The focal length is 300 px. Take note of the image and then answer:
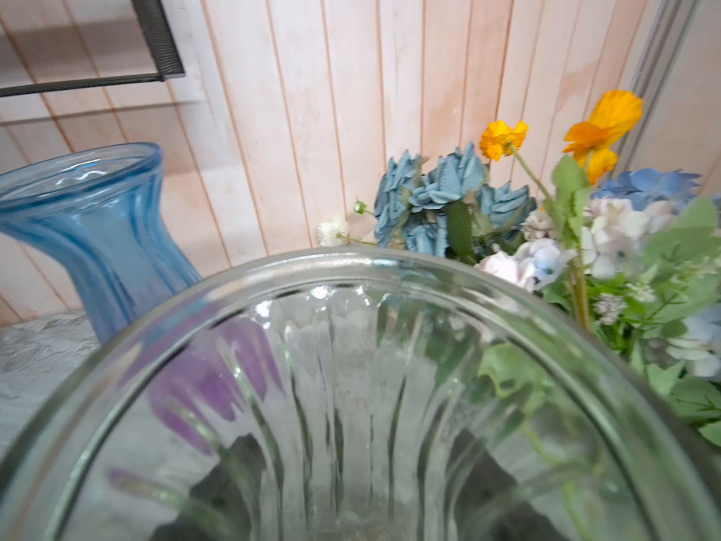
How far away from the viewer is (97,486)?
0.216ft

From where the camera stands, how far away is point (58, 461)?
0.064 m

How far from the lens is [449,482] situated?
0.288 ft

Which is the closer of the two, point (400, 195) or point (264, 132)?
point (400, 195)

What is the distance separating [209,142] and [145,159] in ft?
0.929

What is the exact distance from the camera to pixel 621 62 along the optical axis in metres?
0.552

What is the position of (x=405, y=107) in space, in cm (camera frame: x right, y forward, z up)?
(7.0, 48.3, 23.8)

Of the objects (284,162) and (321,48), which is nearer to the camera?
(321,48)

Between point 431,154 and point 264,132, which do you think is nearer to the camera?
point 264,132

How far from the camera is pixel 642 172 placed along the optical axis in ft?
1.081

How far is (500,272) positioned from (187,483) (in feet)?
0.700

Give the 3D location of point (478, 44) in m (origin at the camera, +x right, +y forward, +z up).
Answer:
(0.177, 0.471, 0.318)

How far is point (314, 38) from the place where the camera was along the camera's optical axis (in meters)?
0.408

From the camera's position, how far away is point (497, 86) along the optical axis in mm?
510

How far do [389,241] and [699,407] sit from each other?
26.7 cm

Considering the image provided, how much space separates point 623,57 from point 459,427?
734 millimetres

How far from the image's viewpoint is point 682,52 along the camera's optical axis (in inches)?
20.64
